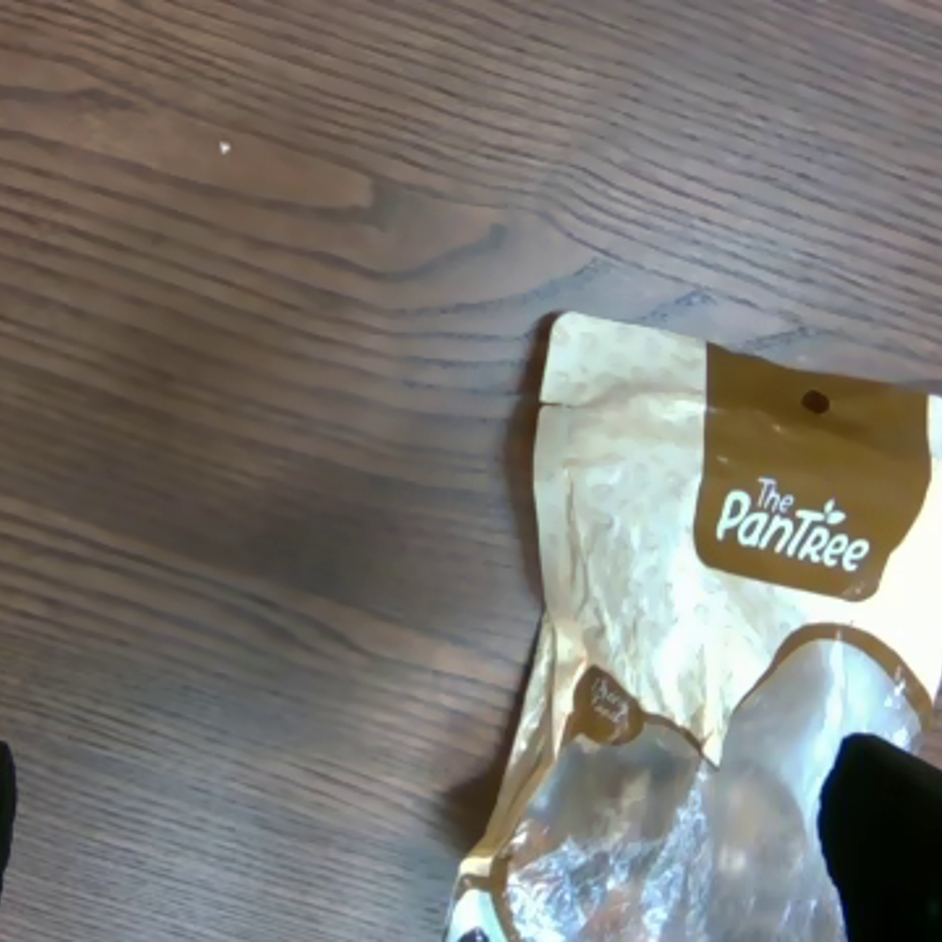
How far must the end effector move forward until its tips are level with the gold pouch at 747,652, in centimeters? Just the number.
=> 11.1
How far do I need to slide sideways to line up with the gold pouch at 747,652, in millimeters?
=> right by 91
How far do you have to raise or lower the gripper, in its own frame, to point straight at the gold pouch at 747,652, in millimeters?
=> down by 70
